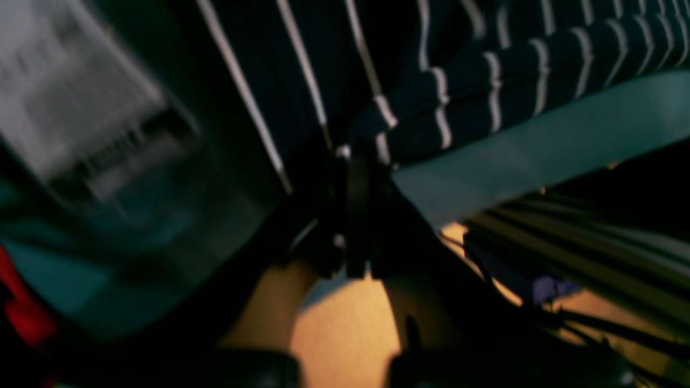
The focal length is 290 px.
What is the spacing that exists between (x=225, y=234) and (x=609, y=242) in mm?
296

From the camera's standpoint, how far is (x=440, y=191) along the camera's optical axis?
0.15 meters

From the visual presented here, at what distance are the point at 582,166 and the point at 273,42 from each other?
0.19 metres

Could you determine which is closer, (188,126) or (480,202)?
(188,126)

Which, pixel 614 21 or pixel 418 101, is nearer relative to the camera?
pixel 418 101

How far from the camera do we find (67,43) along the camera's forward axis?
0.08 meters

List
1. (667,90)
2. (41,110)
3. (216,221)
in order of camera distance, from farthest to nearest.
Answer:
(667,90) → (216,221) → (41,110)

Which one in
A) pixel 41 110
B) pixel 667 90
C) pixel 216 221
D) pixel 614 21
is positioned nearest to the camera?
pixel 41 110

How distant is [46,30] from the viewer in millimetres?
81

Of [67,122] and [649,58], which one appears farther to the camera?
[649,58]

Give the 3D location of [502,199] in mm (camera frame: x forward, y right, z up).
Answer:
(168, 87, -1)

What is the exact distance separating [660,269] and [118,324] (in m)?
0.34

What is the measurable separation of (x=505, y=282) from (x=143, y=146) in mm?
361

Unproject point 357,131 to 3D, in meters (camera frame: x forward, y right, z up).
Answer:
(0.127, 0.003, 0.029)

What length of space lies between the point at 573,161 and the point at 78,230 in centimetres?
24.8

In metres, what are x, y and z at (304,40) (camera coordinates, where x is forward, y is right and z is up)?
(0.115, -0.018, 0.061)

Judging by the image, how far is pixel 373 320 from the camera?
3.685ft

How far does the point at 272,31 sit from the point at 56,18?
6.3 centimetres

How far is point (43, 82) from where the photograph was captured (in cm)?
8.3

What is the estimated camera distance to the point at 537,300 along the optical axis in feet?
1.02

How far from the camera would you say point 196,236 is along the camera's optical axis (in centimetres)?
12.1

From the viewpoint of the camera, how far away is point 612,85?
0.549 feet

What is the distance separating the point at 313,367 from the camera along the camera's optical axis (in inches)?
43.38
